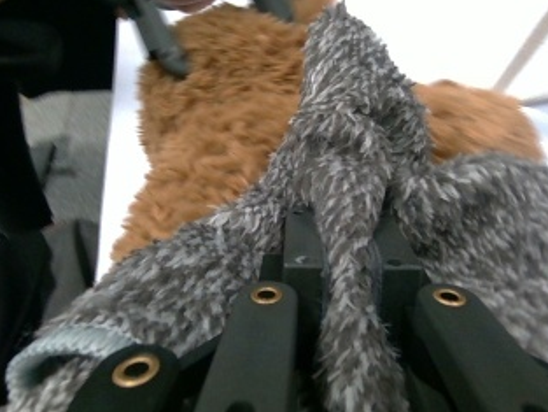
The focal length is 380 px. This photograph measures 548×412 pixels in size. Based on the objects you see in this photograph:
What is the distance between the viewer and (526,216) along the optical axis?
0.09 metres

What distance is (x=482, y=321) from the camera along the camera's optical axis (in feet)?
0.20

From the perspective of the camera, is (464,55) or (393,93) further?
(464,55)

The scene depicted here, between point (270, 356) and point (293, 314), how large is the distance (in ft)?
0.04

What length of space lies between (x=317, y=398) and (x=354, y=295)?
0.02 m

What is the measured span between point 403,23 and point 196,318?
0.42 m

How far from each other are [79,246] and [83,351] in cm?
33.4

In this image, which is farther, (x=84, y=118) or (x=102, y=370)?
(x=84, y=118)

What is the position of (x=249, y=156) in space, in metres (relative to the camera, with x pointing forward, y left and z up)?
(0.152, 0.009, 0.019)

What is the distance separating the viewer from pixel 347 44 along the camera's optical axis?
4.83 inches

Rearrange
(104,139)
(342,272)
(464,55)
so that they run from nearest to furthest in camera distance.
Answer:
(342,272) < (464,55) < (104,139)

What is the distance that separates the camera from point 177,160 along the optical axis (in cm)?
16.4

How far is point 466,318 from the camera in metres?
0.06

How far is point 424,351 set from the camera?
6.4cm

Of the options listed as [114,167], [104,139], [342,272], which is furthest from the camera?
[104,139]

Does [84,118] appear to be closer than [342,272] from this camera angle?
No

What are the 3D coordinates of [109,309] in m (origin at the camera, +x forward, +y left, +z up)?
(0.077, 0.032, -0.020)

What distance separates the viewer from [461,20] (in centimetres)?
40.2

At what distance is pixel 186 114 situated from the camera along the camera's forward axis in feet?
0.56

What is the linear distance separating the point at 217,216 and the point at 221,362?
0.05 meters

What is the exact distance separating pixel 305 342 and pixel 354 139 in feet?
0.17

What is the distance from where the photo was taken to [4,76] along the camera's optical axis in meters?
0.35

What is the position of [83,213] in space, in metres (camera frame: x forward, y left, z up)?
(1.213, 0.590, -0.022)
